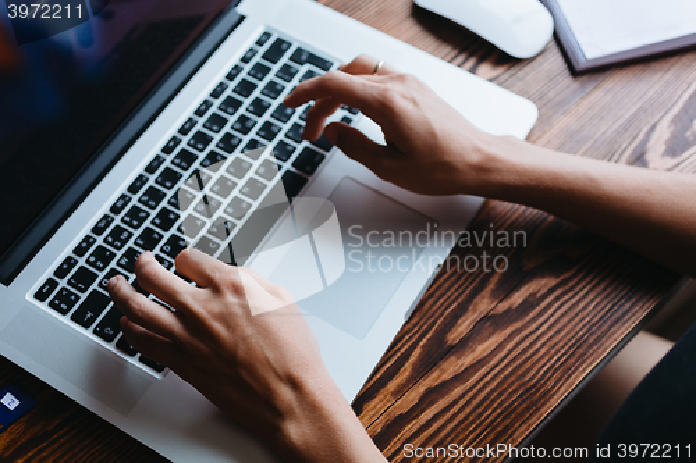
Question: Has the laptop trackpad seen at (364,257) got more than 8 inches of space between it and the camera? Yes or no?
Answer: yes

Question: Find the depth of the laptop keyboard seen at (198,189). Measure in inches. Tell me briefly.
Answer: From the lens, the laptop keyboard seen at (198,189) is about 19.6 inches away.

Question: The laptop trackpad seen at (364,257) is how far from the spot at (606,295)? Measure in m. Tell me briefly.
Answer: The spot at (606,295) and the laptop trackpad seen at (364,257) are 0.173 meters apart.

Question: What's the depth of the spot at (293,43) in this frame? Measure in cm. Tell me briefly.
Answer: Along the camera's viewing axis, the spot at (293,43) is 54.9 centimeters out.

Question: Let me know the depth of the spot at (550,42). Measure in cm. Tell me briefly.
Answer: Measured from the camera, the spot at (550,42) is 58.5 centimeters away.

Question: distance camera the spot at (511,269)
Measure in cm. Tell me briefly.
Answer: The estimated depth of the spot at (511,269) from the camera is 51.4 centimeters.

